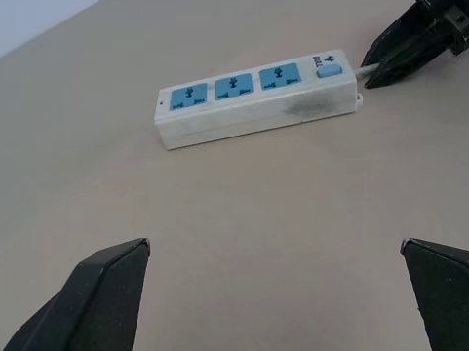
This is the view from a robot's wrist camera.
Q1. How long is it, the power strip @ <308, 88>?
A1. 0.17 meters

